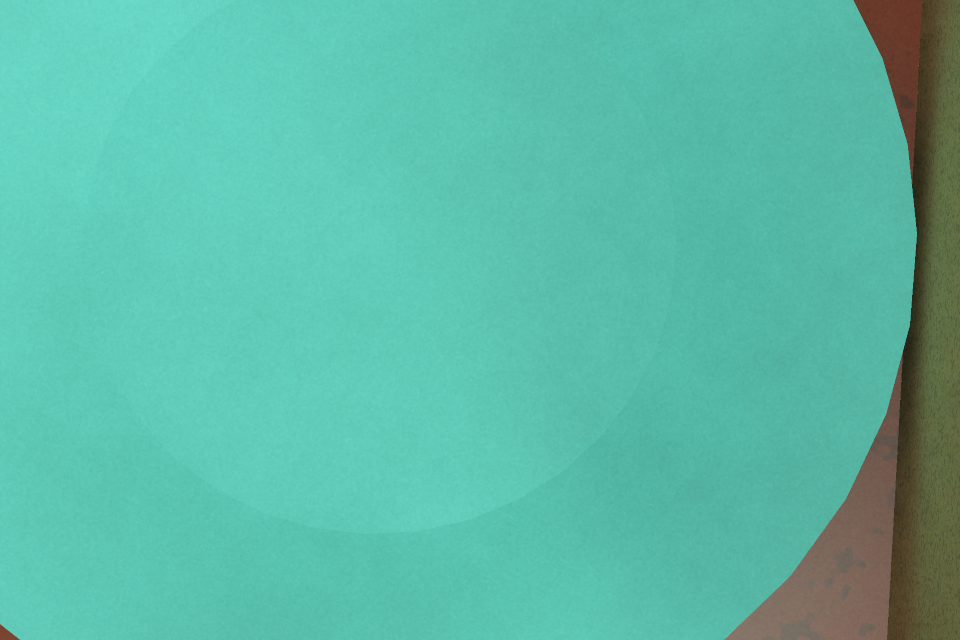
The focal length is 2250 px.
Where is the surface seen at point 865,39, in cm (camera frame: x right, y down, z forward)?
(7.2, -5.2, 41.8)

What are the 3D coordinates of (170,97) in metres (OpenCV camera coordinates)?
(-0.059, -0.043, 0.431)

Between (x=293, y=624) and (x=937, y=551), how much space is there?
0.371 feet

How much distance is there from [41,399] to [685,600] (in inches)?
4.81

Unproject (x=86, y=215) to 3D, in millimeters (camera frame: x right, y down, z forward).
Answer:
(-74, -20, 425)

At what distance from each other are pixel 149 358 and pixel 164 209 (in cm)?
2.9

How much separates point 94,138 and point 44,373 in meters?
0.047

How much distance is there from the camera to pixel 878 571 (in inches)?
16.26

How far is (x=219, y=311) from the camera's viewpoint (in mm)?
420

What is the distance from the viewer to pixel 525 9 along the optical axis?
0.436 metres

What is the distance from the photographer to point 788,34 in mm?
422

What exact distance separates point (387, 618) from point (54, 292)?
88 millimetres

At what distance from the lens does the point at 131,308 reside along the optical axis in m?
0.421

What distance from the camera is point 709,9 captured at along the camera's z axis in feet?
1.401

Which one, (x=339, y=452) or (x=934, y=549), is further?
(x=339, y=452)

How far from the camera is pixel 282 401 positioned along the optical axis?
1.366 ft

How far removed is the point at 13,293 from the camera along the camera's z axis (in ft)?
1.364

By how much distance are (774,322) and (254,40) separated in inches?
4.47

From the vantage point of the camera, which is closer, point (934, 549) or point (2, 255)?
point (934, 549)

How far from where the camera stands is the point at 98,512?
15.91 inches
